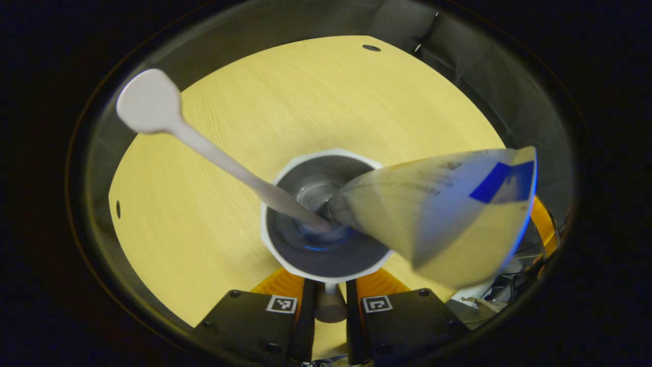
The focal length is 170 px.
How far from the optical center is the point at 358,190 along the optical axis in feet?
0.255

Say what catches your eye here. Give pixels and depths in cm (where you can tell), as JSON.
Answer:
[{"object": "toothpaste", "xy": [438, 209]}, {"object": "yellow wooden desktop", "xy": [305, 102], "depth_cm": 20.4}, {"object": "pale toothbrush", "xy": [204, 148]}]

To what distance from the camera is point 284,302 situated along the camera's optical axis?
62mm

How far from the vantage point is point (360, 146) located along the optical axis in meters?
0.201

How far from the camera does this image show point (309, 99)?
0.673 feet

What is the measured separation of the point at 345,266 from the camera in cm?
8.9

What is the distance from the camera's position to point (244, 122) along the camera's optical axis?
0.631ft

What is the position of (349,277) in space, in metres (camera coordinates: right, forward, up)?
(0.013, 0.077, -0.056)

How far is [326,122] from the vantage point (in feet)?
0.663

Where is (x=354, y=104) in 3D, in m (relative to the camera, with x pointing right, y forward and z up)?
(0.041, 0.210, 0.138)

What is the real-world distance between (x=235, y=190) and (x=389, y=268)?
0.231 m

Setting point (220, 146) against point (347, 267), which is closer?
point (347, 267)

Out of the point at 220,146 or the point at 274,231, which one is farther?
the point at 220,146

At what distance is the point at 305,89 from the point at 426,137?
20.7cm

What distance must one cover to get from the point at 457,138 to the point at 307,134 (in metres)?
0.274

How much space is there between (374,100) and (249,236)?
0.282 metres

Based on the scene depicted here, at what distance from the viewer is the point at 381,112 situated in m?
0.212

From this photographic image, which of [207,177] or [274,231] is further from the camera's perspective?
[207,177]
